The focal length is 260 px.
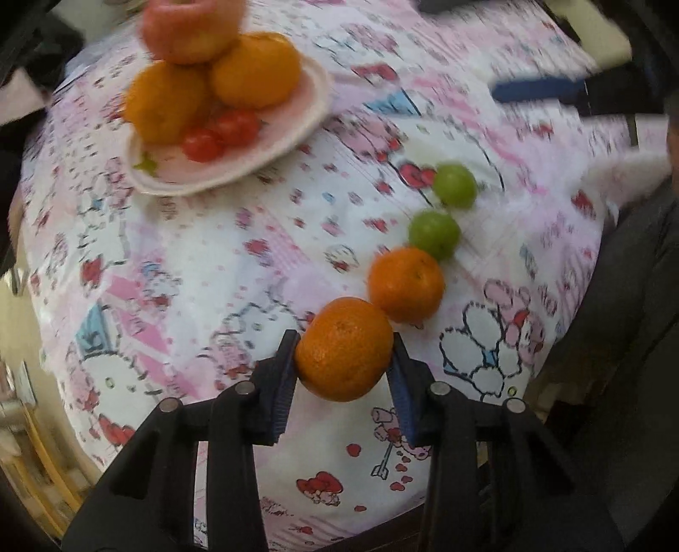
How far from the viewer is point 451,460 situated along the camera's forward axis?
0.05 meters

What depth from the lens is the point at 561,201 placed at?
17.6 cm

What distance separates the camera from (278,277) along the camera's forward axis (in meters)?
0.16

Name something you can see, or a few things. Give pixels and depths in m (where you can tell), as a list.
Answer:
- apple (191, 30)
- small tangerine (343, 352): 0.089 m
- pink plate (314, 111): 0.173 m

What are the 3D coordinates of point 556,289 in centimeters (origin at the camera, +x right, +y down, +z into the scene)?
(16.9, 1.4, 15.3)

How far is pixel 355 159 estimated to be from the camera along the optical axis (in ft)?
0.61

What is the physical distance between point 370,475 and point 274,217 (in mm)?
185

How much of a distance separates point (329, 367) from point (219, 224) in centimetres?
13.0

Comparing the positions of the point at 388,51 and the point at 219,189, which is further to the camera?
the point at 388,51

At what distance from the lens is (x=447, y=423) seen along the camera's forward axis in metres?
0.06

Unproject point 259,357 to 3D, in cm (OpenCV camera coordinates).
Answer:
(-4.9, 5.1, 14.5)

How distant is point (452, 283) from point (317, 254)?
91mm

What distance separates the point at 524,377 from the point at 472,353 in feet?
0.16

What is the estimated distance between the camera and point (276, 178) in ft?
0.58

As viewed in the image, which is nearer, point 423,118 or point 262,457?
point 262,457

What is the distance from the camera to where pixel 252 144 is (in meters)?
0.18

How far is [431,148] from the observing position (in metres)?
0.18

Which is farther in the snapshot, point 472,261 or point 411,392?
point 472,261
